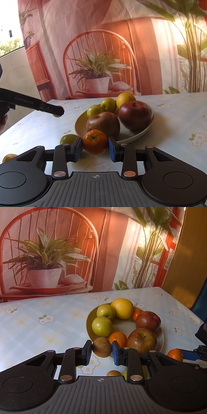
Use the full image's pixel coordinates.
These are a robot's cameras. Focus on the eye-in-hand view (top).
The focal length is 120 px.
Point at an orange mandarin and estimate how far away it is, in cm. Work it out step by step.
Location: (94, 141)
Endpoints: (95, 129), (95, 155)
Size in the image = 155 − 129 = 26 px
Actual size ≈ 2.9 cm
Distance = focal length × actual size ÷ size in the image = 120 × 2.9 ÷ 26 = 13.4 cm
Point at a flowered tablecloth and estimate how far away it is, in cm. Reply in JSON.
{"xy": [180, 120], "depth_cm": 23.0}
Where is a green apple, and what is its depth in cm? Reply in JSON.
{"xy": [68, 138], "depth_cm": 21.0}
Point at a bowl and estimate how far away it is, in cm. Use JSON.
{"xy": [138, 134], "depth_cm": 19.8}
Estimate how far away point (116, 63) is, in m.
0.512
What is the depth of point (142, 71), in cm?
48.7
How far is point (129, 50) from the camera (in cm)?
45.9
